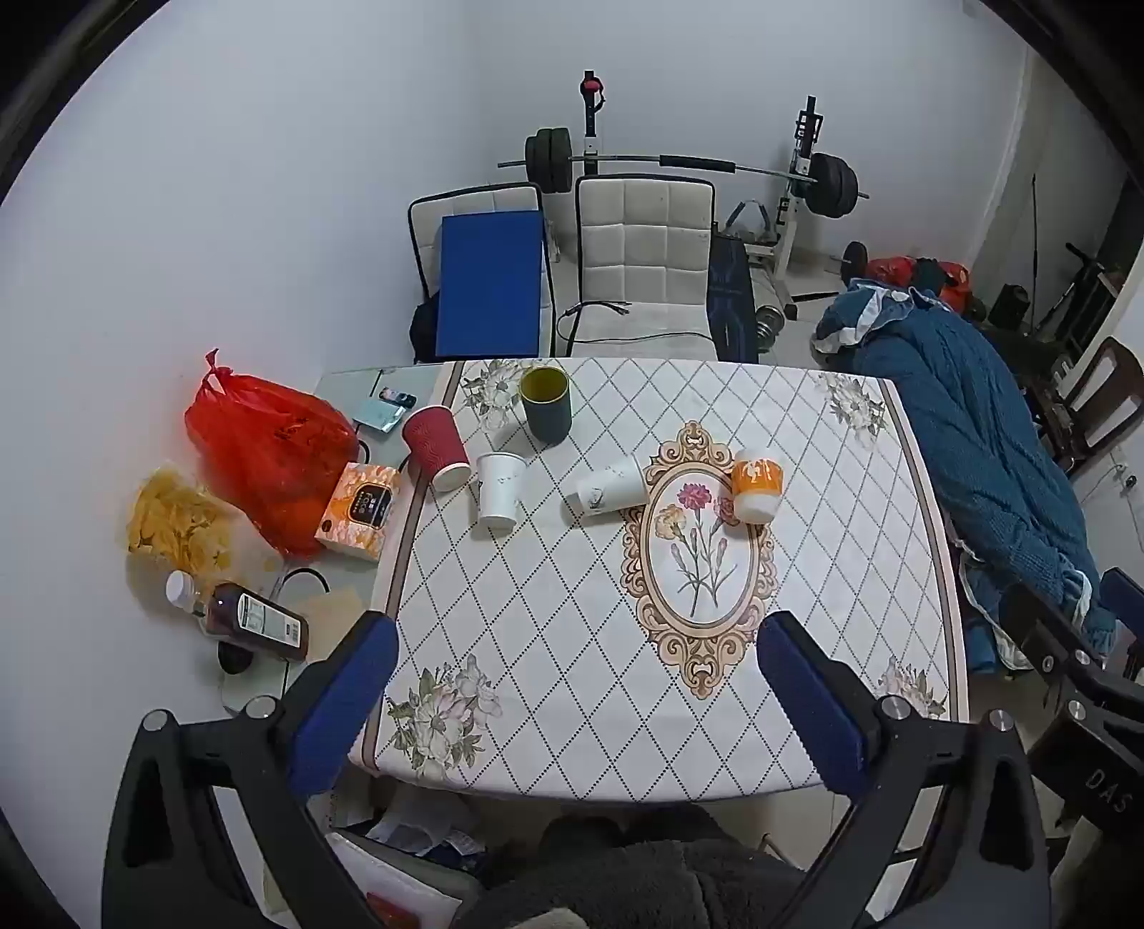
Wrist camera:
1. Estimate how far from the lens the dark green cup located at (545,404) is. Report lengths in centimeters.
60.4 centimeters or so.
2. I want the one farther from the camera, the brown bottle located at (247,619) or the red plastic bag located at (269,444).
The red plastic bag lies farther out.
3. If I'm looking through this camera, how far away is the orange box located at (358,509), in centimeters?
It's roughly 58.1 centimeters from the lens.
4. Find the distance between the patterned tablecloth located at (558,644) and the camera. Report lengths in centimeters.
Roughly 52.3 centimeters from the viewpoint.
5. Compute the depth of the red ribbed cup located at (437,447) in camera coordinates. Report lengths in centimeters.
Its depth is about 61.8 centimeters.
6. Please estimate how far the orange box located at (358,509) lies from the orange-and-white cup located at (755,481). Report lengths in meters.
It's about 0.562 meters.
